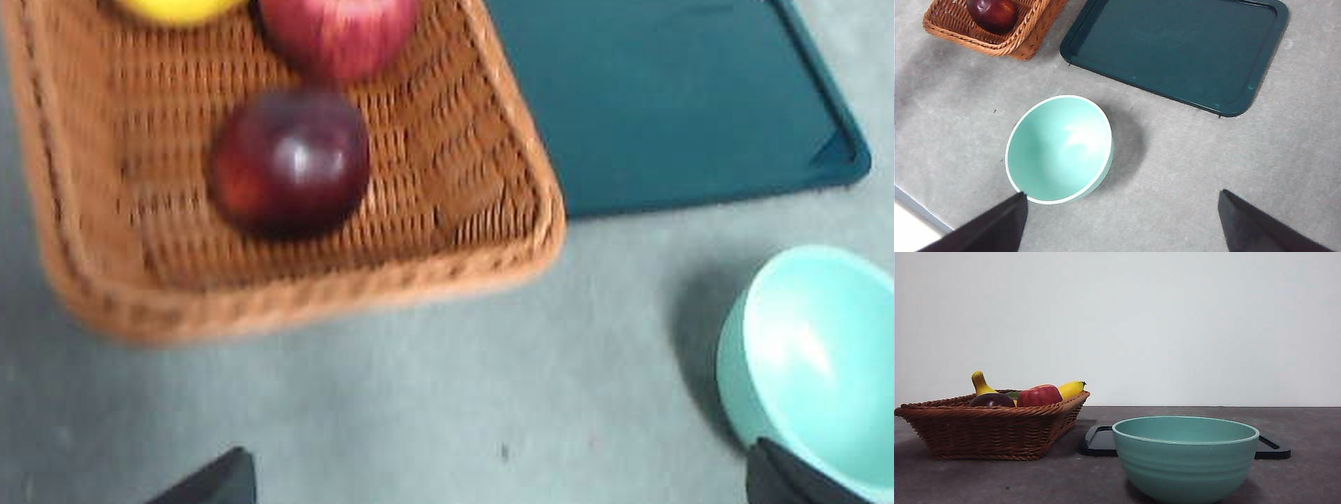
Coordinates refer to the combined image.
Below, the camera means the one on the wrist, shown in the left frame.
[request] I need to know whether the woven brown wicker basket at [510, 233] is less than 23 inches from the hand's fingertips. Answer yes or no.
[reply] Yes.
